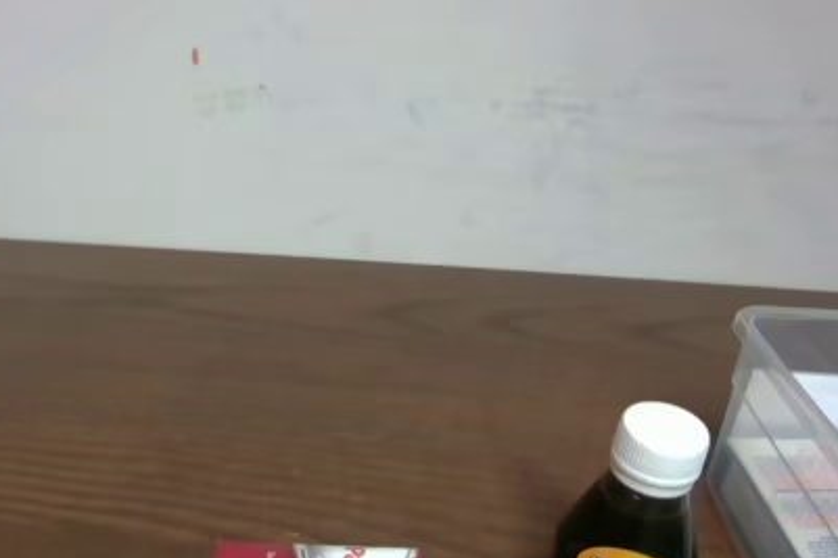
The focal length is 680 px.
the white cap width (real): 1.1 in
